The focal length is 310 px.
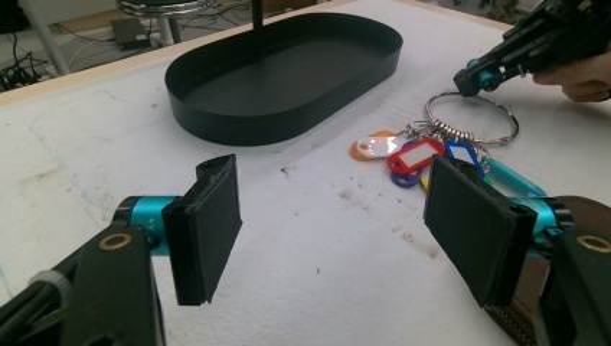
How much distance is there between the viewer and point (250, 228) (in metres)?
0.203

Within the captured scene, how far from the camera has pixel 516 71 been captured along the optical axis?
29.9 cm

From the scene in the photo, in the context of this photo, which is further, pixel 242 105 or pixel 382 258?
pixel 242 105

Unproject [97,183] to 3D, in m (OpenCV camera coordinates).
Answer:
(-0.152, 0.008, 0.226)

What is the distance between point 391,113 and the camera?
0.309 metres

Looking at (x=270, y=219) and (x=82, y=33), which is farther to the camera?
(x=82, y=33)

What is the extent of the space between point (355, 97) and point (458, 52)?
0.701 feet

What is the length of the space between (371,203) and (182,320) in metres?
0.137

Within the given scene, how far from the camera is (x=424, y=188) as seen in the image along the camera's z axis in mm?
236

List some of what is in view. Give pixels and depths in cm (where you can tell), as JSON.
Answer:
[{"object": "tray", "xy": [216, 108]}, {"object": "pouch", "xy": [569, 206]}, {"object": "tags", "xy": [402, 154], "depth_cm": 24.9}, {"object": "ring", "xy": [473, 120]}]

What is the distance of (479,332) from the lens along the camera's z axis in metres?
0.162

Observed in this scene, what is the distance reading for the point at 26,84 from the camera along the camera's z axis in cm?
148.2

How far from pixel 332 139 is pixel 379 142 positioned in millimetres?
41

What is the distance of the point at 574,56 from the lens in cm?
28.2

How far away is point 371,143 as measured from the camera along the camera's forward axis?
0.885 feet

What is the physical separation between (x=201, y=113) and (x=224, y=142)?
0.096ft

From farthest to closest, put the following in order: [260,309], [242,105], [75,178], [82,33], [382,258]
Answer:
[82,33]
[242,105]
[75,178]
[382,258]
[260,309]

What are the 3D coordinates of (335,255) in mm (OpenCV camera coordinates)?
(18, 51, 191)
